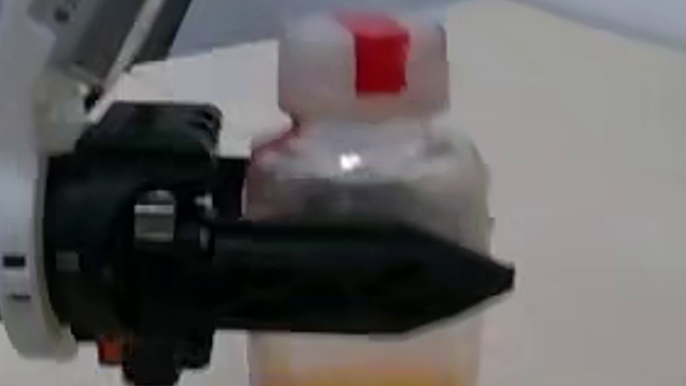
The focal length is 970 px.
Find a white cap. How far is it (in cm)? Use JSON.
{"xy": [364, 67], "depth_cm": 22.0}
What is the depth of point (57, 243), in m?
0.230
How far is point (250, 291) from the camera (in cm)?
22.2
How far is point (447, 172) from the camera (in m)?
0.222
